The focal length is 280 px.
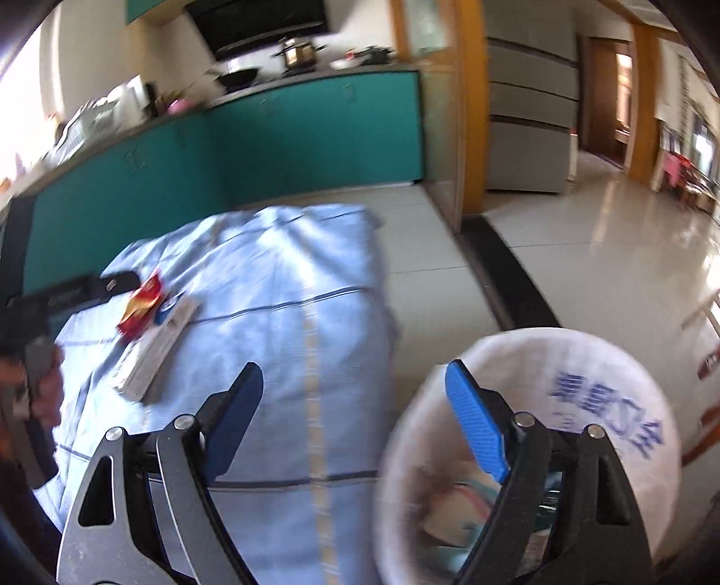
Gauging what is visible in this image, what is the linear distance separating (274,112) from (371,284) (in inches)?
60.60

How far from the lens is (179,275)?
325mm

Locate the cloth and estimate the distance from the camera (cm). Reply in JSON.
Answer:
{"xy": [288, 288], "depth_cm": 27.7}

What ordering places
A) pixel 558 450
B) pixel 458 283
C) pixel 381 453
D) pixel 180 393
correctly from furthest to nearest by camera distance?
pixel 458 283
pixel 180 393
pixel 381 453
pixel 558 450

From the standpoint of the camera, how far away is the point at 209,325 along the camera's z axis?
251mm

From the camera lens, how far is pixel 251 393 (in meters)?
0.099

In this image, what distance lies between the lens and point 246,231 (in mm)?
386

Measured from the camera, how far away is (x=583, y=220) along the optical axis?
4.137 feet

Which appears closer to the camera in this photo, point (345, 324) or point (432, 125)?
point (345, 324)

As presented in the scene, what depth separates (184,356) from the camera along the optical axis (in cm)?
22.3

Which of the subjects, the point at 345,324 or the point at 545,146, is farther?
the point at 545,146

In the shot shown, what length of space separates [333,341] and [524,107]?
1.732 m

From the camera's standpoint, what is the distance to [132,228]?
0.793 metres

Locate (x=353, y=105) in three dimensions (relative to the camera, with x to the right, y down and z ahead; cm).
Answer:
(-1.8, -105.8, 131.3)

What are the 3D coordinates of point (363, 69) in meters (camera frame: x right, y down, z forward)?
(0.037, -1.231, 1.166)

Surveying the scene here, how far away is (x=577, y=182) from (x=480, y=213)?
56.79 inches

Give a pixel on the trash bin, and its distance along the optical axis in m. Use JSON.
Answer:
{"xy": [585, 374], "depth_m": 0.198}

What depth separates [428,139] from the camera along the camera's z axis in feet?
4.509

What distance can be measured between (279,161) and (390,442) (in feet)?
5.578
